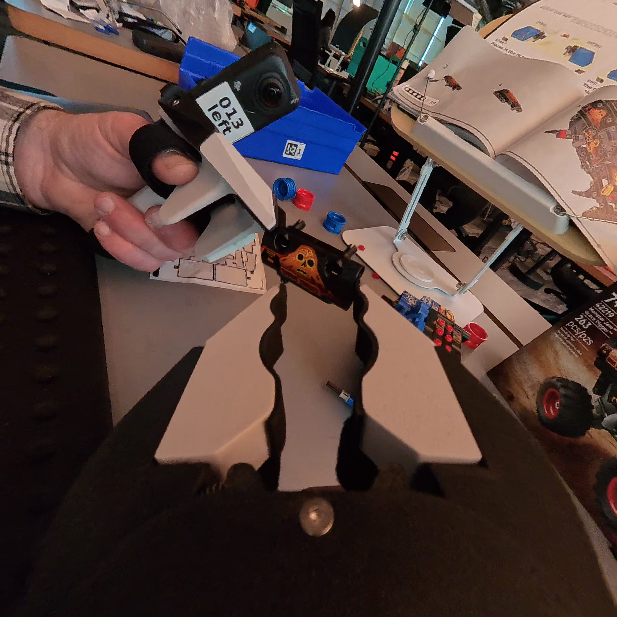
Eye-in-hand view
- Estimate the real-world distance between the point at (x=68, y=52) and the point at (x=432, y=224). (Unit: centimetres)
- About 76.6 centimetres.
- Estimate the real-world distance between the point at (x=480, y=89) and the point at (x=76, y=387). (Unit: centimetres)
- About 48.7 centimetres.
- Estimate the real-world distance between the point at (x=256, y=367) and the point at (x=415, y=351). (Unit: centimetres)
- About 4.8 centimetres.
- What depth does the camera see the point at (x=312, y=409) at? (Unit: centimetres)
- Approximately 23.5 centimetres.
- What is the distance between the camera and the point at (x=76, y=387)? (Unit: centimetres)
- The depth is 17.0 centimetres.
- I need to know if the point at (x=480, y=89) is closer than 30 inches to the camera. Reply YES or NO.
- YES
